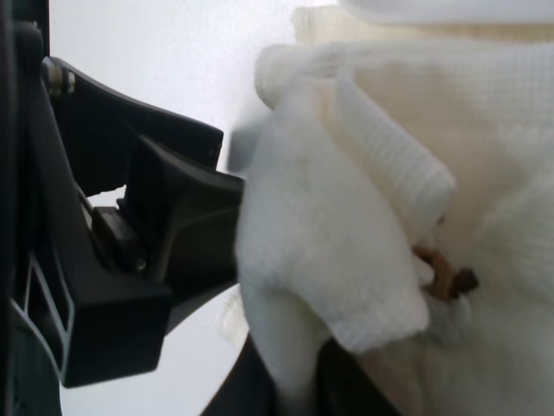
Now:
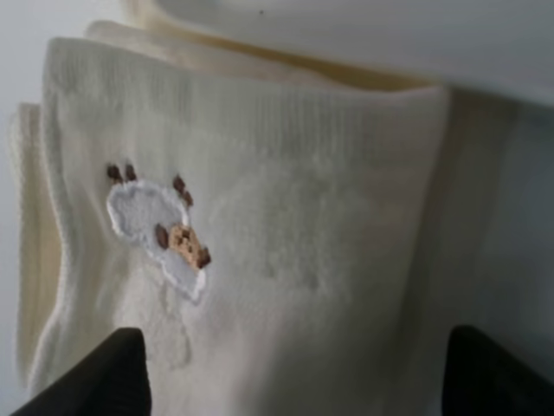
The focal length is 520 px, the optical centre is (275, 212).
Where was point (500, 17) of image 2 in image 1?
out of view
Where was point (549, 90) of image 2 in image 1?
out of view
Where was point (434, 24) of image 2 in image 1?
out of view
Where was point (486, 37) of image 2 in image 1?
out of view
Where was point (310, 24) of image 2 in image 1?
out of view
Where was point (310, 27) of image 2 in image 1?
out of view
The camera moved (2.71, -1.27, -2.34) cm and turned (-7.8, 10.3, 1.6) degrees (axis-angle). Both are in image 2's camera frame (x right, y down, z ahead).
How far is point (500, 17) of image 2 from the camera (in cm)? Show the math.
In image 1: out of view, so can't triangulate
Depth by eye: about 9.5 cm
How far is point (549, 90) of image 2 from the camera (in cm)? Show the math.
In image 1: out of view, so can't triangulate
Depth by eye: about 9.2 cm
